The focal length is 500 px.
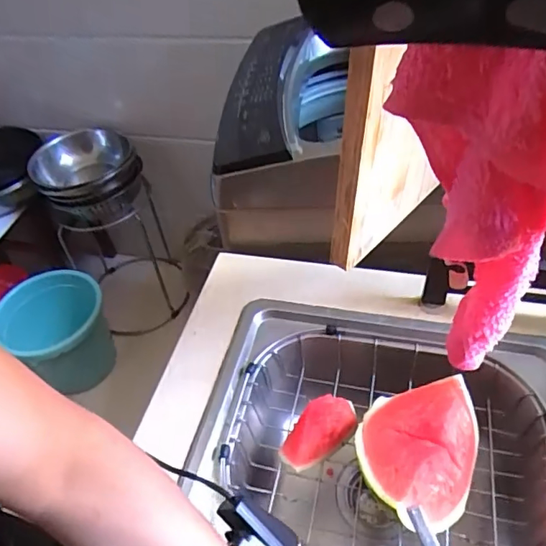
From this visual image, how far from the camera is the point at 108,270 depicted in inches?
83.74

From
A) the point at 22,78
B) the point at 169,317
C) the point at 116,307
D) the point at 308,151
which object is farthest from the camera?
the point at 116,307

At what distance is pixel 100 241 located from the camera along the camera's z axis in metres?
2.095

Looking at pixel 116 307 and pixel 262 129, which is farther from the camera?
pixel 116 307

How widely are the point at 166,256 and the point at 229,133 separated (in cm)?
129.6

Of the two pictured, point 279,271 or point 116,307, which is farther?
point 116,307

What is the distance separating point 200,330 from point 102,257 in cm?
156.8

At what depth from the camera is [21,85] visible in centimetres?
153.3

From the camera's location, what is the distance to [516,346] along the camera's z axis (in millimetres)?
630

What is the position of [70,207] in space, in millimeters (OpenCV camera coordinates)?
(-591, -191, 1448)

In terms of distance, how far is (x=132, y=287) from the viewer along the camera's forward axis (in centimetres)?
206.0

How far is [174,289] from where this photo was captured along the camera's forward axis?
1.857 meters

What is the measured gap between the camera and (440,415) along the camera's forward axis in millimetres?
541

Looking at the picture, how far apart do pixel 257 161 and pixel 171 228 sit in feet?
3.736

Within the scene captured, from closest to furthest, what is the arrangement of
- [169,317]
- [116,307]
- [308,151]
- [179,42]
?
[308,151]
[179,42]
[169,317]
[116,307]

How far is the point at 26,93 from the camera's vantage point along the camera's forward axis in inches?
61.03

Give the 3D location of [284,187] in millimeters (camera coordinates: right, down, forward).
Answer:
(17, -123, 719)

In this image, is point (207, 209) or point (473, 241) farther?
point (207, 209)

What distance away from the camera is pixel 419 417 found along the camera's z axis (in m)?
0.552

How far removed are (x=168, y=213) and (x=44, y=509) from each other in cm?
146.0

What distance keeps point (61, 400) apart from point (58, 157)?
4.545 ft

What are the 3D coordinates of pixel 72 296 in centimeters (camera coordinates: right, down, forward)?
(-68.2, 7.9, 169.0)

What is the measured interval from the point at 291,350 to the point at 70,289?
1.211 meters
